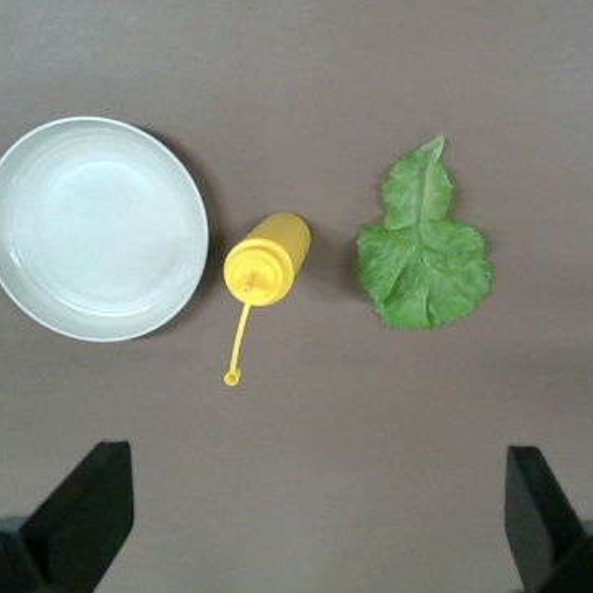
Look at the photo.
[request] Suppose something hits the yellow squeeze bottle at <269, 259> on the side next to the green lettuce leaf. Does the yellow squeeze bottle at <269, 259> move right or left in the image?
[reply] left
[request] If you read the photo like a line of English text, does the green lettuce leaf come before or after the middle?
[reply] after
